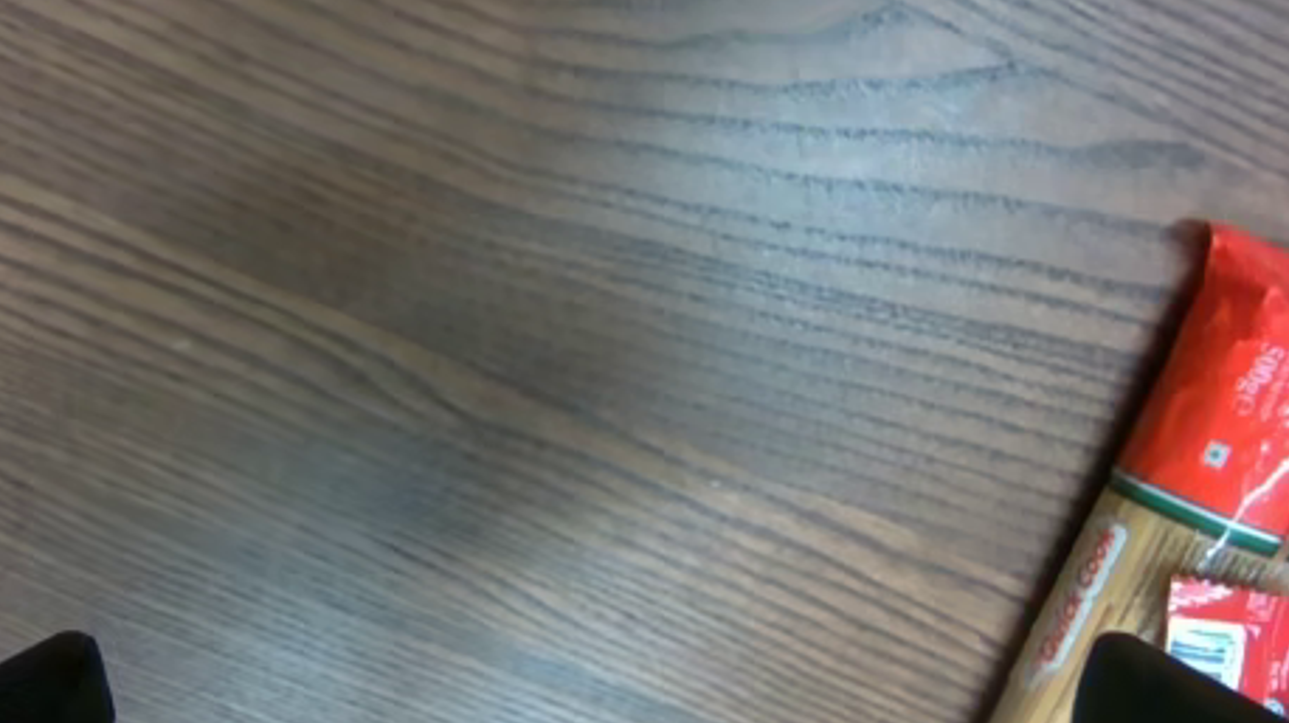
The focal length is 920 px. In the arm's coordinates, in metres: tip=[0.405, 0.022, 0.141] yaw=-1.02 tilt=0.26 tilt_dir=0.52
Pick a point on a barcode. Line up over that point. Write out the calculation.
Barcode: at (1203, 640)
Where the gripper would land: (570, 383)
Offset right in the image ≈ 0.149 m
Offset up in the image ≈ -0.053 m
Image right, in the arm's axes = (cos(yaw), sin(yaw)) = (cos(-1.02), sin(-1.02)) = (0.523, -0.852)
Image up, in the arm's axes = (-sin(yaw), cos(yaw)) = (0.852, 0.523)
Move = offset right × image right + offset up × image up = 0.149 × (0.523, -0.852) + (-0.053) × (0.852, 0.523) = (0.033, -0.155) m
New position = tip + move = (0.405, 0.022) + (0.033, -0.155) = (0.438, -0.133) m
Distance to move = √(0.033² + (-0.155)²) = 0.158 m
Lined up to begin with (within 0.02 m)? 0.158 ≥ 0.02, so no
